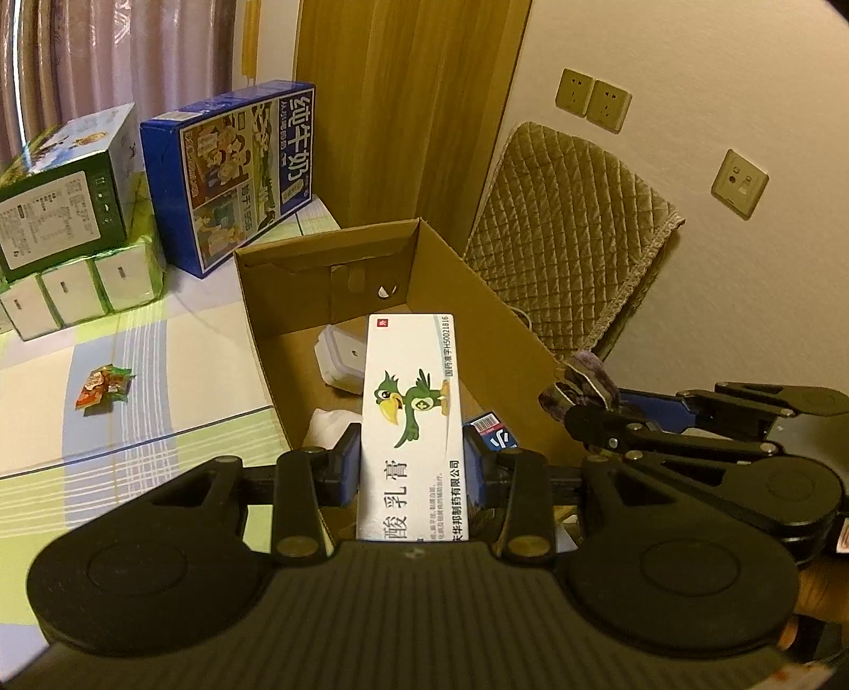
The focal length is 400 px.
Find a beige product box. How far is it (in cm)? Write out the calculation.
Location: (411, 465)
Opposite edges: (362, 427), (461, 427)
Span in the image = 461 - 362 = 99 px
Actual span ~ 3.7 cm
Depth = focal length * actual span / span in the image = 400 * 3.7 / 99 = 14.9 cm
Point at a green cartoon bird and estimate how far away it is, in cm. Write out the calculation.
Location: (419, 398)
Opposite edges: (382, 413), (448, 386)
Span in the image = sqrt((448 - 382)**2 + (413 - 386)**2) = 71 px
Actual span ~ 2.8 cm
Depth = focal length * actual span / span in the image = 400 * 2.8 / 71 = 15.8 cm
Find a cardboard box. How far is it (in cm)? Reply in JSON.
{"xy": [228, 161], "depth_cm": 45.3}
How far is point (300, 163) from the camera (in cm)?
60.7
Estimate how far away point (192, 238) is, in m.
0.458
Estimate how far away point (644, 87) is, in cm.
52.4
